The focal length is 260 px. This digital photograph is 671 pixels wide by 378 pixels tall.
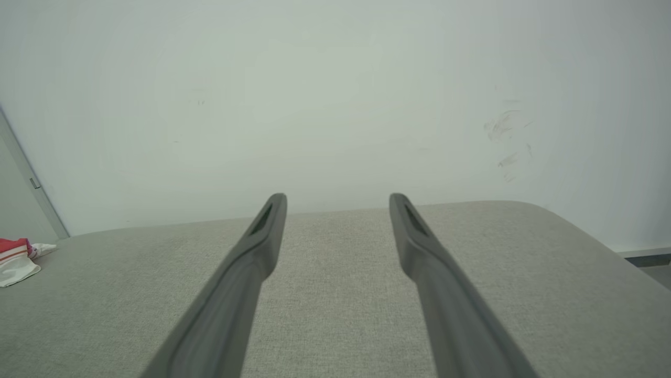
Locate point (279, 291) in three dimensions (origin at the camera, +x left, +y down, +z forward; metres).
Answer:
(0.070, 0.134, 0.321)

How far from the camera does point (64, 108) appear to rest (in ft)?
2.275

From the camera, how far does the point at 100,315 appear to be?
31.4cm

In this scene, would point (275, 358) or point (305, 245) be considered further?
point (305, 245)

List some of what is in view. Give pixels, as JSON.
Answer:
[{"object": "dark baseboard", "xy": [650, 259]}]

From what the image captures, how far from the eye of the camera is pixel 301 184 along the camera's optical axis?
28.32 inches

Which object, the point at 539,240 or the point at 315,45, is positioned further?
the point at 315,45

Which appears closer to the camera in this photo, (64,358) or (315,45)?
(64,358)

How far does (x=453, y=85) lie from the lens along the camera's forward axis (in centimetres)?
59.7

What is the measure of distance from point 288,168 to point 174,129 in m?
0.329

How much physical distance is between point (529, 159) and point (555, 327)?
1.742 feet

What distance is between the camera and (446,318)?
61 millimetres

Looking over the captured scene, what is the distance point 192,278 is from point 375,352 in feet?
0.907

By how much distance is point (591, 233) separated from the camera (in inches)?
27.71

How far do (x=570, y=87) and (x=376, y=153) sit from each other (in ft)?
1.564

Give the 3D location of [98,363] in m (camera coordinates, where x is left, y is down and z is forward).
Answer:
(0.251, 0.189, 0.253)

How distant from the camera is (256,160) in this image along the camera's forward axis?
2.311 feet

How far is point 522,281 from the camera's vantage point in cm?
30.0
